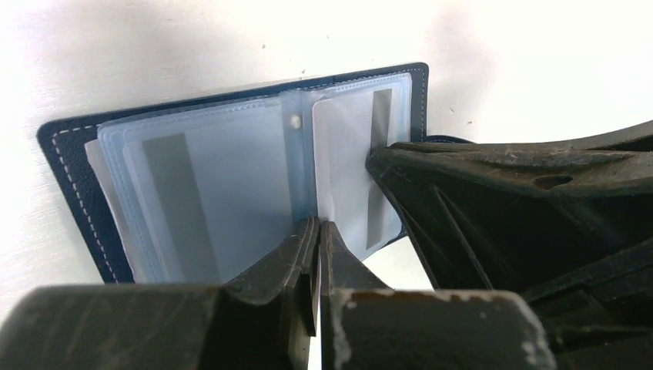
Prompt: Please tell me the depth of the spot at pixel <467, 108> as seen from the camera. Use millimeters.
Response: Roughly 204 mm

Prompt: Along the viewing direction, how far away is the spot at pixel <471, 20>? Use millimeters.
Response: Roughly 177 mm

Prompt: Measure the straight-line distance from the spot at pixel <518, 36> to the spot at pixel <558, 353>. Use millimeters.
Response: Roughly 186 mm

Prompt: From the camera's point of view, which is nearer: the spot at pixel <518, 36> or the spot at pixel <49, 329>?
Response: The spot at pixel <49, 329>

Prompt: If you stretched a string from the spot at pixel <471, 20> straight to the spot at pixel <49, 329>, how long would it be? Use millimeters.
Response: Roughly 205 mm

Prompt: Give me the range from the camera to the spot at pixel <503, 84>. Use millimeters.
Response: Roughly 216 mm

